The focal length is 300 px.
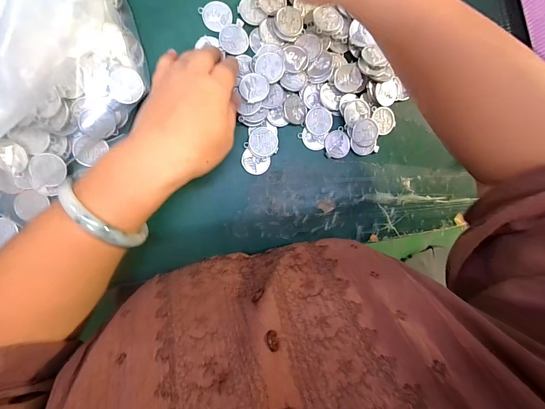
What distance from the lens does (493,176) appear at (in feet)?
0.780

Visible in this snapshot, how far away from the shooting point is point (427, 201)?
34.5 centimetres

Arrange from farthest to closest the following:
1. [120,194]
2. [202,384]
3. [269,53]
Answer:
[269,53]
[120,194]
[202,384]

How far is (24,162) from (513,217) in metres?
0.385

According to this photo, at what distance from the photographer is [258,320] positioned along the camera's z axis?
0.643 feet

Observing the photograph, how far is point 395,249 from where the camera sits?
110.1 centimetres

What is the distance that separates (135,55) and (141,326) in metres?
0.243

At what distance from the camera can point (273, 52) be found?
293 mm

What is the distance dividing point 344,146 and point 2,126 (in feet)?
0.937

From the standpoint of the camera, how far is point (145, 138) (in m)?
0.211

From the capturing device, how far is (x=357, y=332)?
0.655ft

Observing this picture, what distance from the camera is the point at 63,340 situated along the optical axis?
0.684 ft

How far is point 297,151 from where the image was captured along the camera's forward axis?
0.319 m

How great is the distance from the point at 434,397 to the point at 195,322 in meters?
0.149

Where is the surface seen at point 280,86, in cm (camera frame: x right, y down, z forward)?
(0.8, -11.9, 30.1)

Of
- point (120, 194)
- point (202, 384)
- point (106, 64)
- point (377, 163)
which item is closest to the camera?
point (202, 384)

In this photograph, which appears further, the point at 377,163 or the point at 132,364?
the point at 377,163

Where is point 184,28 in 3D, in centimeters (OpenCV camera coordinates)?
(-8.7, -17.5, 29.8)

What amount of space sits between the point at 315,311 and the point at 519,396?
0.114 m

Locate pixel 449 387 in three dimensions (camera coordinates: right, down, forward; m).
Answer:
(0.098, 0.102, 0.167)

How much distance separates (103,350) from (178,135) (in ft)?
0.482

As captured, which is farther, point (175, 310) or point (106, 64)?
point (106, 64)

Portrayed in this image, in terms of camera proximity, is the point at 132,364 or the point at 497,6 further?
the point at 497,6
